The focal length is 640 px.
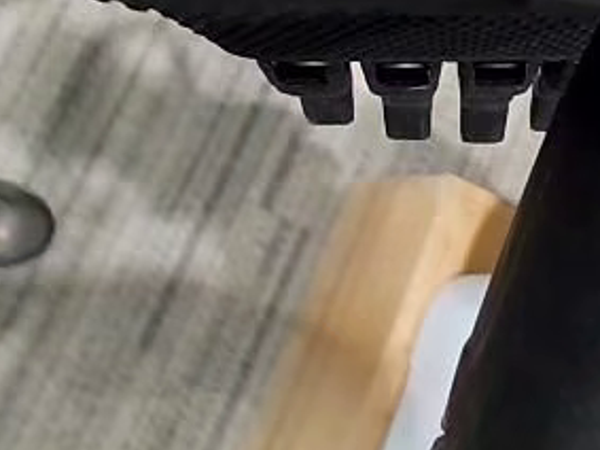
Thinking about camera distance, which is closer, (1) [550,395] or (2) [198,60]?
(1) [550,395]

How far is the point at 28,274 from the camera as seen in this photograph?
21.87 inches

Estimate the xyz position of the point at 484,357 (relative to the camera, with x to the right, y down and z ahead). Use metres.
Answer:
(0.019, 0.014, 0.067)

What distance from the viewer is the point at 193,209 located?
0.572m

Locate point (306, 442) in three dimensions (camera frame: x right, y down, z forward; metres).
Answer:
(0.007, 0.158, 0.494)

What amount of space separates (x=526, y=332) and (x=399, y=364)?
14.85 inches

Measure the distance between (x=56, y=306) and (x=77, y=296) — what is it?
0.016 m

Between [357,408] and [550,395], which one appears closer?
[550,395]

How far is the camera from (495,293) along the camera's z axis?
66mm

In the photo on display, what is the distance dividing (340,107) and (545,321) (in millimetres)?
104

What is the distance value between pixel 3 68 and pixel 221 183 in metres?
0.178

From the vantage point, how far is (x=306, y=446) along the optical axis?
492 millimetres

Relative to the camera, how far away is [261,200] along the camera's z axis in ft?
1.911

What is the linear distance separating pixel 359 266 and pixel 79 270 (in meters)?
0.217

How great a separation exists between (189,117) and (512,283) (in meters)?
0.525

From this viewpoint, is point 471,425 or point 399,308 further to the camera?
point 399,308

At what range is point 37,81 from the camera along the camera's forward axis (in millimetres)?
547

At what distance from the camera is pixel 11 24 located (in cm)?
54.2

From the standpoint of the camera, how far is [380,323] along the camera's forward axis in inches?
17.98

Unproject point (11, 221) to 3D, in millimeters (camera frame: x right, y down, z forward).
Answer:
(-201, -4, 529)

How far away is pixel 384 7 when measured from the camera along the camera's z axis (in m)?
0.066
